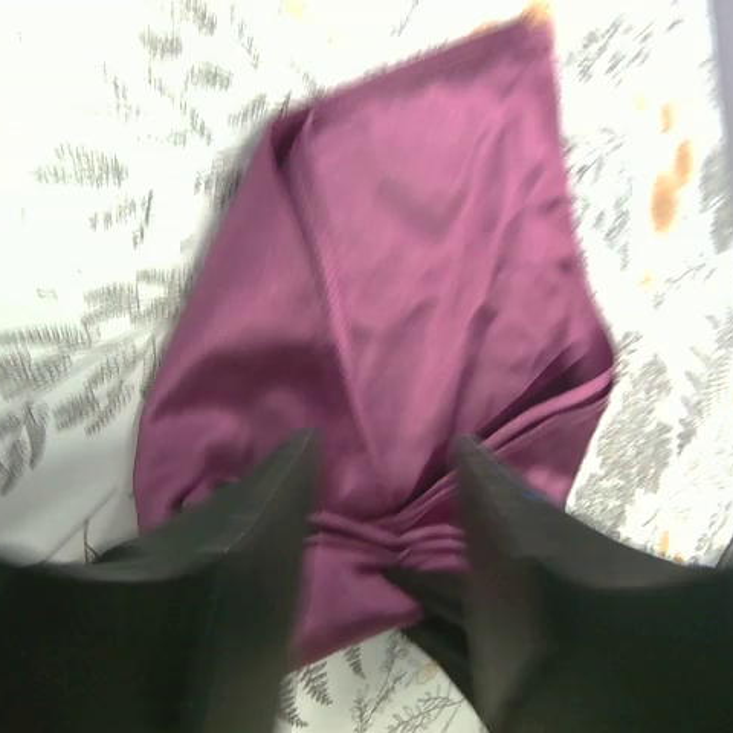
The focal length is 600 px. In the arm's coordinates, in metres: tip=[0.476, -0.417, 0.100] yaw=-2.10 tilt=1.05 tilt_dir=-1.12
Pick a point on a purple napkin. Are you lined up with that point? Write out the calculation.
Purple napkin: pixel (391, 301)
Spot straight below the gripper: (243, 415)
Gap right in the picture ~ 0.063 m
Gap up in the picture ~ 0.039 m
Picture right, in the arm's axes = (cos(yaw), sin(yaw)) = (cos(-2.10), sin(-2.10)) = (-0.505, -0.863)
Picture up, in the arm's axes = (-sin(yaw), cos(yaw)) = (0.863, -0.505)
Move = gap right * picture right + gap up * picture up = 0.063 * (-0.505, -0.863) + 0.039 * (0.863, -0.505) = (0.002, -0.074) m
Target = tip + move = (0.476, -0.417) + (0.002, -0.074) = (0.478, -0.491) m
Length of the move = sqrt(0.002**2 + (-0.074)**2) = 0.074 m
Lined up (within 0.02 m)? 0.074 >= 0.02, so no
